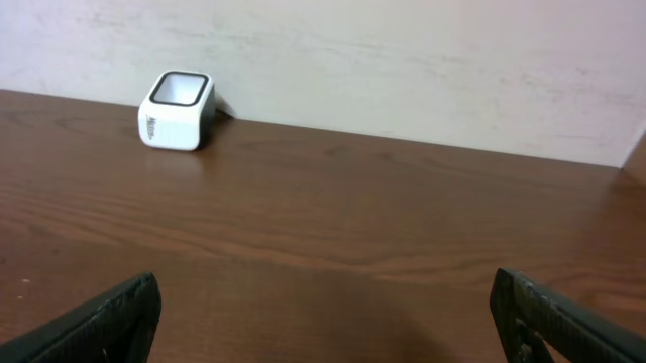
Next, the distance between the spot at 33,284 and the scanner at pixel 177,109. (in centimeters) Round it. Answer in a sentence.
The direct distance between the spot at 33,284 and the scanner at pixel 177,109 works out to 26cm.
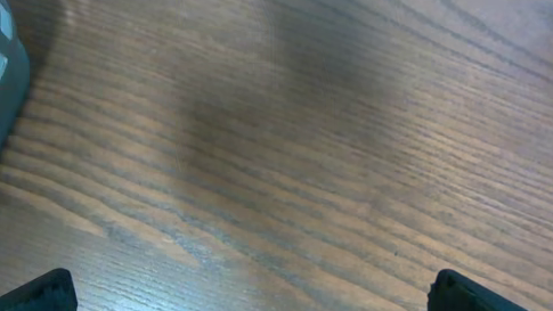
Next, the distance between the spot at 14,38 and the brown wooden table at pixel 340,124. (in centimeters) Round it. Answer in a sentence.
The direct distance between the spot at 14,38 and the brown wooden table at pixel 340,124 works out to 20cm.
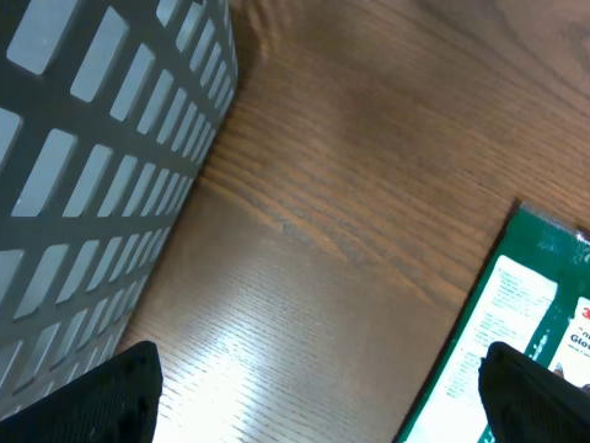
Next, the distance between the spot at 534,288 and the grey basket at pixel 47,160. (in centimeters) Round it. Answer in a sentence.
The direct distance between the spot at 534,288 and the grey basket at pixel 47,160 works out to 33cm.
